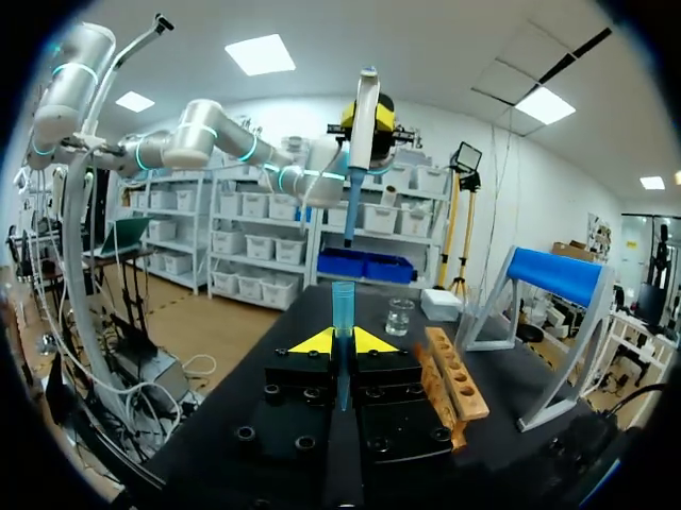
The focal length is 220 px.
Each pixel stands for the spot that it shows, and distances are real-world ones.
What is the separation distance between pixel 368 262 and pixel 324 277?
21.91 inches

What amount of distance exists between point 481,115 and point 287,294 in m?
3.11

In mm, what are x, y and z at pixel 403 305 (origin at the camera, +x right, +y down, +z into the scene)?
(151, 145, 552)

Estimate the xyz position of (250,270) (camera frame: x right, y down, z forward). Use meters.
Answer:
(-1.082, 0.245, 2.412)

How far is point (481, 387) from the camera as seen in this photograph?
0.31 m

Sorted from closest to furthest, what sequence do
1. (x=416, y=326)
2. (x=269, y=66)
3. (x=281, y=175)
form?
(x=416, y=326) → (x=281, y=175) → (x=269, y=66)

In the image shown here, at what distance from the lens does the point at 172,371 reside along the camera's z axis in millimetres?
687

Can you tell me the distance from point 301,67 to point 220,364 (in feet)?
9.19

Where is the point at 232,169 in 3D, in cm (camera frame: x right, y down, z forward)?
(-117.2, -83.0, 203.0)

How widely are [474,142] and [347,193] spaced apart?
5.728 feet

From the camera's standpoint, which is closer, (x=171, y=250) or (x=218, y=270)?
(x=218, y=270)

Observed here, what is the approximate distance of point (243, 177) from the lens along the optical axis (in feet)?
6.67

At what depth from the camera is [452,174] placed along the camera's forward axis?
5.860 ft

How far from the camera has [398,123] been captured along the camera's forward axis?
7.562ft

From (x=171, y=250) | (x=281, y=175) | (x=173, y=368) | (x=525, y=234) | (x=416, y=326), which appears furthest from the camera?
(x=171, y=250)

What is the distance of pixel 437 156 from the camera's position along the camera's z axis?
7.582 feet

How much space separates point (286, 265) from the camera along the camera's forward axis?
2094 mm

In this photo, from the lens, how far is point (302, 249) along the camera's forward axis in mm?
2140

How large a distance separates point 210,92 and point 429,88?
2.83m

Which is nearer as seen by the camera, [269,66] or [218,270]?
[269,66]

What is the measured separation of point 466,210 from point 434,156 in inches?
28.85

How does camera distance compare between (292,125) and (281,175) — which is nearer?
(281,175)

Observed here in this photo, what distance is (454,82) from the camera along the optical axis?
1616 mm
